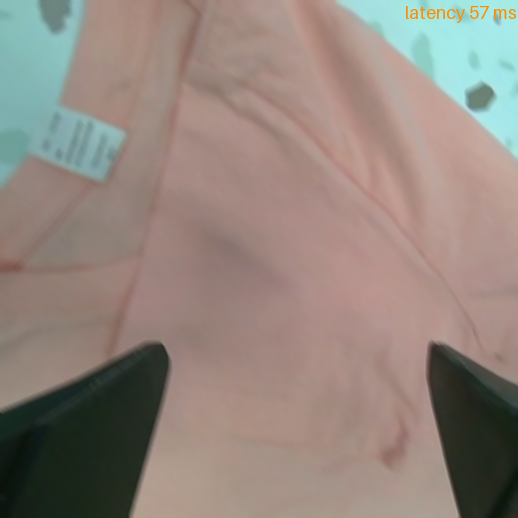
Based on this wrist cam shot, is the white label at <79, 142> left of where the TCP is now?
yes
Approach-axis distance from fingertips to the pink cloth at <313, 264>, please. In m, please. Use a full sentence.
The fingertips would draw level with the pink cloth at <313, 264> after a forward move of 0.087 m.
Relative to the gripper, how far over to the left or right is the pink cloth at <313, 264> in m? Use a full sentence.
The side offset from the fingertips to the pink cloth at <313, 264> works out to 0.005 m to the right.
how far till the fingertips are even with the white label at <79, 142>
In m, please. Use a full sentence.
For the fingertips to be even with the white label at <79, 142>, the arm must advance 0.097 m.
